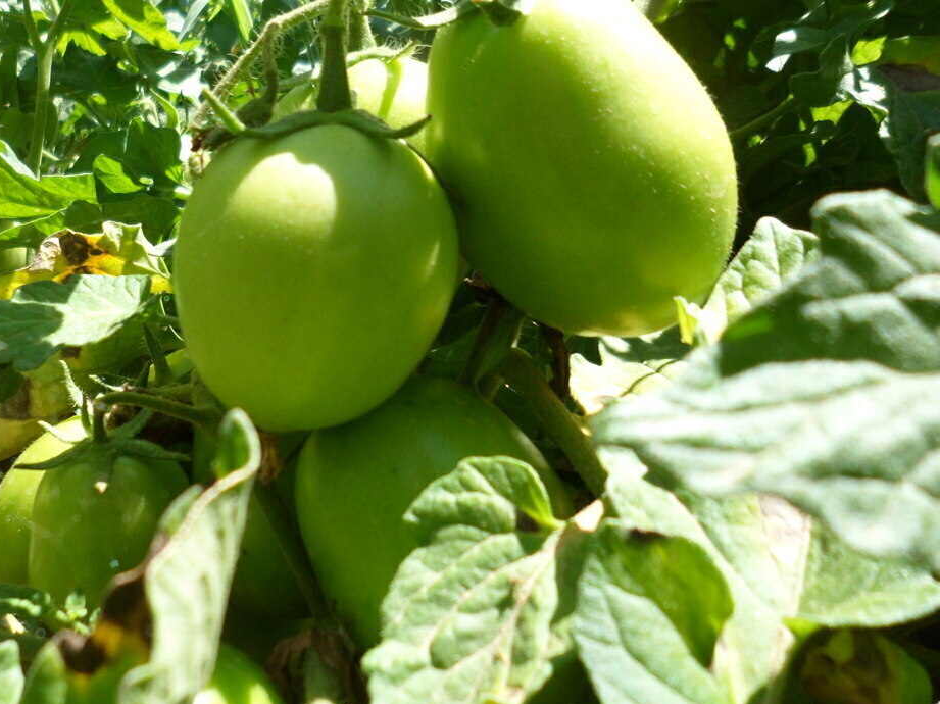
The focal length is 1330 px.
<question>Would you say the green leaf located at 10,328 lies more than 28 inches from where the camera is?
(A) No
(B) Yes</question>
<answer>A</answer>
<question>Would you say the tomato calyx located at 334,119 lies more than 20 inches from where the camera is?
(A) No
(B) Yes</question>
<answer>A</answer>
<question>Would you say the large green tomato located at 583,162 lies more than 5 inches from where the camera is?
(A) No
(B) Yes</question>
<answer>B</answer>
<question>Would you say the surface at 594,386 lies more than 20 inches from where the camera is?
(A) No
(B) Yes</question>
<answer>A</answer>
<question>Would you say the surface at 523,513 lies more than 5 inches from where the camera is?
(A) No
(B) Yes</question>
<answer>B</answer>
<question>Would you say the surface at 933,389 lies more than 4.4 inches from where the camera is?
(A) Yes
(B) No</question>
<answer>A</answer>
